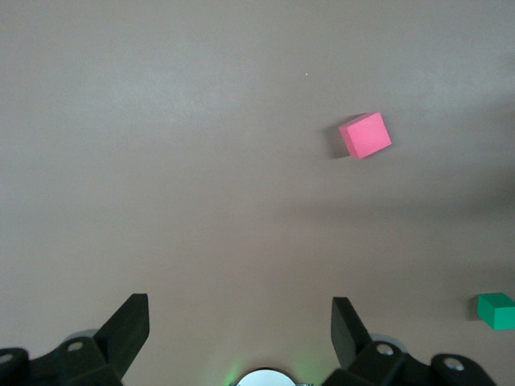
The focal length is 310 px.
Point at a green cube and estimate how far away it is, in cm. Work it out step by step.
Location: (496, 307)
Endpoints: (496, 293), (496, 329)
Apparent span = 329 - 293 = 36 px
True span ≈ 7.2 cm
Distance = focal length × true span / apparent span = 310 × 7.2 / 36 = 62.0 cm
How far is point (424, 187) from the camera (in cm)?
60.1
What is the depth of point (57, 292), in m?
0.678
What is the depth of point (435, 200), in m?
0.606
